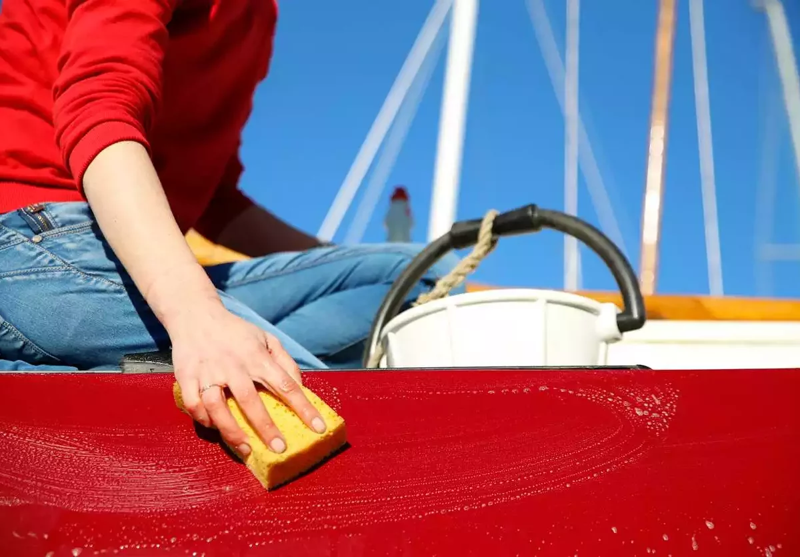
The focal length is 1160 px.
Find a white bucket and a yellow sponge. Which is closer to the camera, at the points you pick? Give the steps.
White bucket: at (503, 332), depth ≈ 134.7 cm
Yellow sponge: at (293, 436), depth ≈ 102.1 cm
Depths: 102.1 < 134.7
Closer: yellow sponge
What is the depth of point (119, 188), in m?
1.21
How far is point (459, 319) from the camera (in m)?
1.36
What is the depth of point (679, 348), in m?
1.82
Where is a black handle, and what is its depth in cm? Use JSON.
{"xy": [512, 228], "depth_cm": 145.4}
